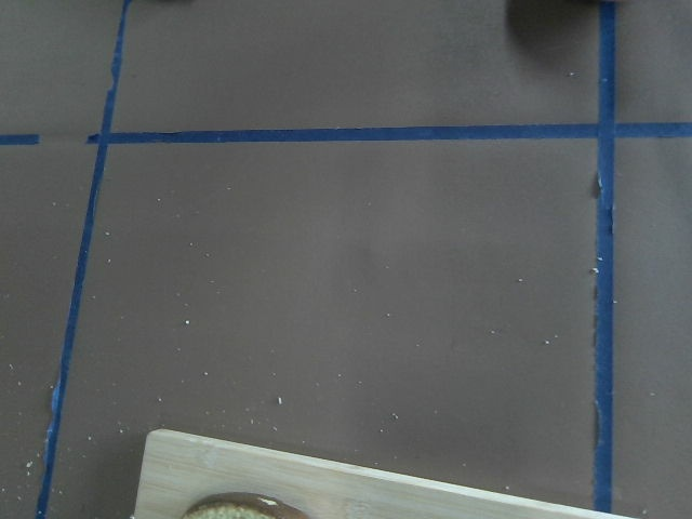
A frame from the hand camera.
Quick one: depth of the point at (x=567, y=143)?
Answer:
about 342 millimeters
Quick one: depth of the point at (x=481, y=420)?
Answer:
about 327 millimeters
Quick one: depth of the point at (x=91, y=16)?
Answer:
about 470 millimeters
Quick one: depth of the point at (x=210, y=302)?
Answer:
about 392 millimeters
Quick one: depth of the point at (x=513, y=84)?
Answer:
about 358 millimeters
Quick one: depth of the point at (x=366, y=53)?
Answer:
about 392 millimeters
